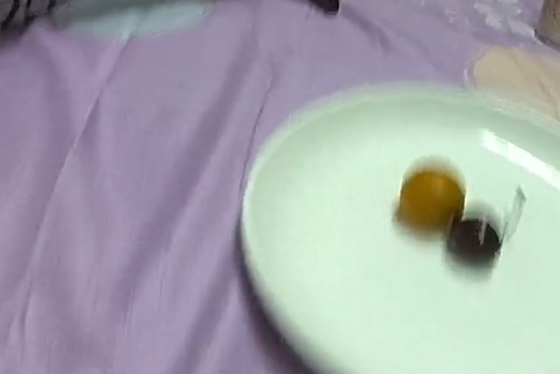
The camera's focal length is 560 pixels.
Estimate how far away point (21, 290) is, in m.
0.25
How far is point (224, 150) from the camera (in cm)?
35.2
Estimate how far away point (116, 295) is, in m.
0.26
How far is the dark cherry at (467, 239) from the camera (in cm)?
30.0
